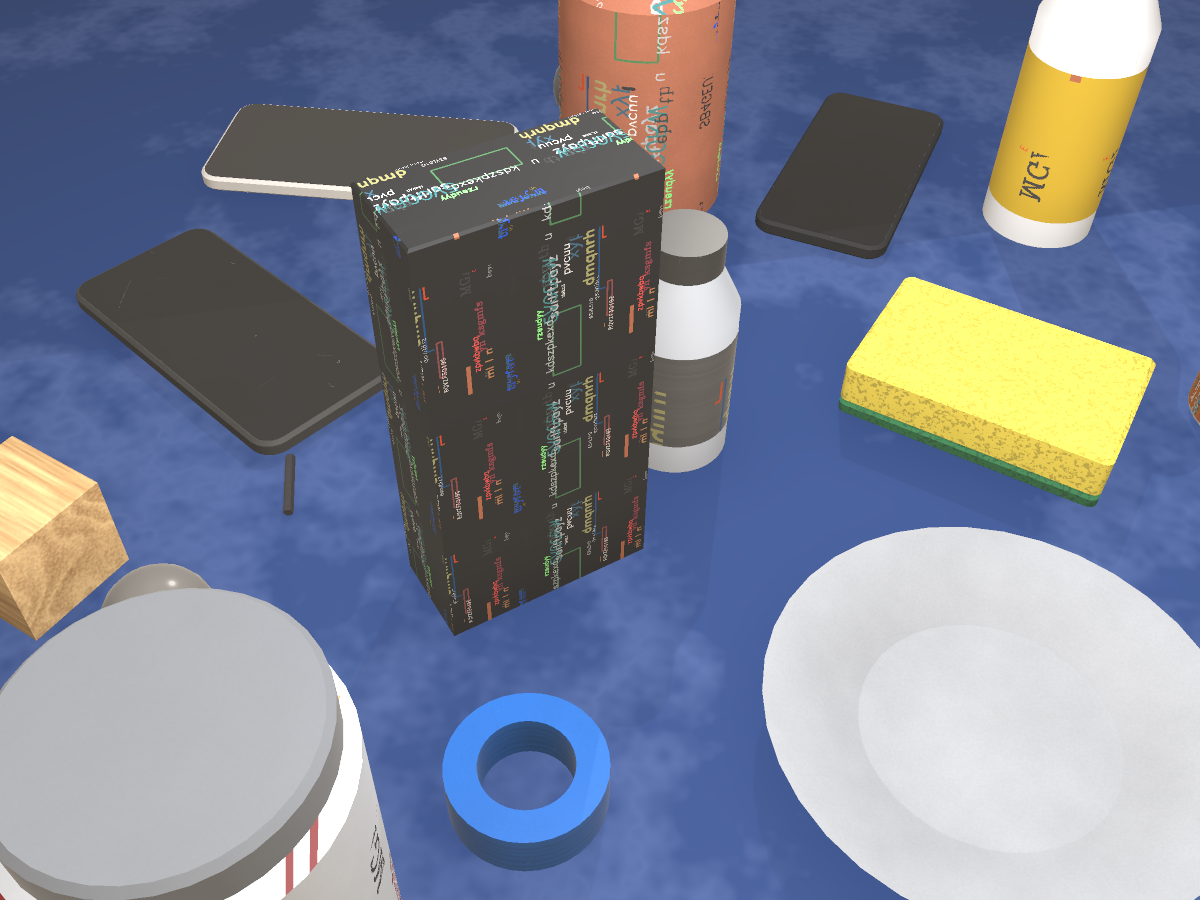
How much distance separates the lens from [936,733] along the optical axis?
0.421 m

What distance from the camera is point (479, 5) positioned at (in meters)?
0.800

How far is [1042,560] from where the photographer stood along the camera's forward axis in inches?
18.03

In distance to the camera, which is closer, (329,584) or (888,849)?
(888,849)

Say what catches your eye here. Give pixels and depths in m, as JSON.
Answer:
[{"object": "box", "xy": [517, 356], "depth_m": 0.375}, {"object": "phone", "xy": [235, 339], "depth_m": 0.554}]

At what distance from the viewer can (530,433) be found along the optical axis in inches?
15.78

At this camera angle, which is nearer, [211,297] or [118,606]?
[118,606]

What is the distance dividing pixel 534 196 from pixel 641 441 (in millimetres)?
118

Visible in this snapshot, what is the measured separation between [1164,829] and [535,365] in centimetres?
24.6

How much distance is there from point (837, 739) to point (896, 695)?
3.2cm

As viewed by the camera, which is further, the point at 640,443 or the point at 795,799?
the point at 640,443

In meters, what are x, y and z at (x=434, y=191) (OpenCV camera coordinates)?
(-0.047, -0.073, 0.346)

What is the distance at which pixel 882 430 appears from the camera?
0.530 meters

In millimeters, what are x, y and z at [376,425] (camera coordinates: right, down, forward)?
(-96, -11, 528)

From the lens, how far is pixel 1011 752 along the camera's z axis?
41.6 centimetres

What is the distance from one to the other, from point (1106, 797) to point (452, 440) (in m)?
0.244

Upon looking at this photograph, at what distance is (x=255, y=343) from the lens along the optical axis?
0.552 metres

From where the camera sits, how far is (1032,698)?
431 mm
